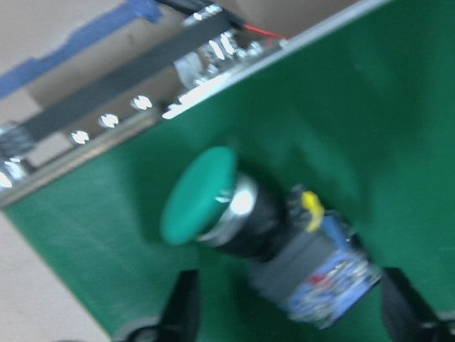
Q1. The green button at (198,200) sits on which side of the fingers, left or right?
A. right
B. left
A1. B

